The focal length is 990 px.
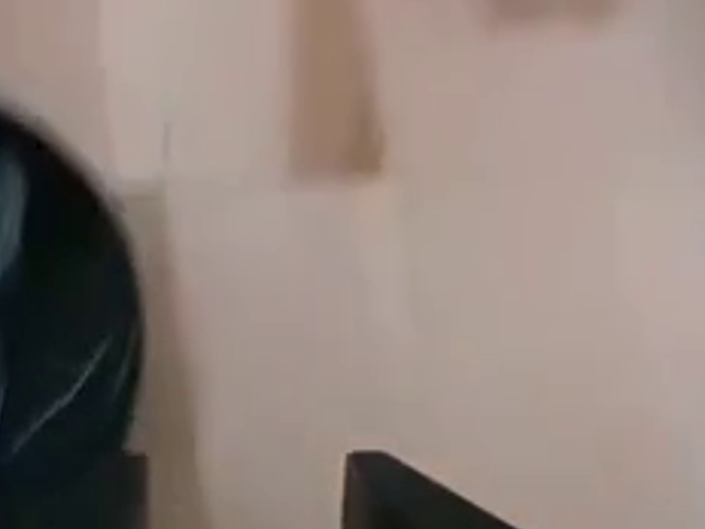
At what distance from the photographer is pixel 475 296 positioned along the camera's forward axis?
16.3 centimetres

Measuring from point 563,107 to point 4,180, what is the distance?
0.098 metres

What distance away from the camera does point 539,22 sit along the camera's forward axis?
0.184 m

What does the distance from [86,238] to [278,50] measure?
59mm

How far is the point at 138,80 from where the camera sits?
163 mm

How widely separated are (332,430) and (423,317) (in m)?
0.024

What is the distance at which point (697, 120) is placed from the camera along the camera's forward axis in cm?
18.3

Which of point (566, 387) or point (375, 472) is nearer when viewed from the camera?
point (375, 472)

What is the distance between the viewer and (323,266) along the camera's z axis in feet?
0.521

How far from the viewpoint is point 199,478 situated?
142 mm

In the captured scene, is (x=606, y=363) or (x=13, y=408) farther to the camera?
(x=606, y=363)

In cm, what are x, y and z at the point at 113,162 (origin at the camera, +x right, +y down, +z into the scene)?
(-3.9, -1.7, 15.7)

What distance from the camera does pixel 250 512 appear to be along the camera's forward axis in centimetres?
14.2

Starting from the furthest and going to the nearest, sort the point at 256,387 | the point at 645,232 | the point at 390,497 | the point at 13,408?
the point at 645,232 → the point at 256,387 → the point at 13,408 → the point at 390,497

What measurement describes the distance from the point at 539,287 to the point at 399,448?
0.036 m

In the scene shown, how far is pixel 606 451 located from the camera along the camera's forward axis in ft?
0.519

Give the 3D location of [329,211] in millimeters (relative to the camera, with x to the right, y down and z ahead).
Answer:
(-4, -8, 162)

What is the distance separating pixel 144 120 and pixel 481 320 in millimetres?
63

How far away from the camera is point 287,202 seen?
0.529 feet

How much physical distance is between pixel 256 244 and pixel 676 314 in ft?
0.223

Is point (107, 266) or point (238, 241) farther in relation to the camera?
point (238, 241)

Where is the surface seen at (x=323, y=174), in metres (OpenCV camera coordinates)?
(-0.005, -0.014, 0.164)

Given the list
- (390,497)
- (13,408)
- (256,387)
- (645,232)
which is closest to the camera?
(390,497)
